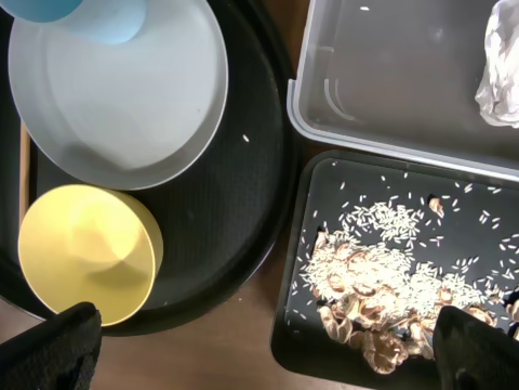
For the jaws to reach the crumpled white paper napkin at (511, 70), they need to travel 6.3 in right, 2.0 in up and 6.7 in forward.
The lateral and vertical move bringing the gripper in line with the shallow black rectangular tray at (303, 324) is 1.3 in right and 6.8 in down.
In the pointing direction, the distance still to close between the jaws and the beige crumbly food scraps at (397, 287) is 6.8 in.
Measured left/right from the fingertips, the beige crumbly food scraps at (397, 287) sits 4.5 in right.
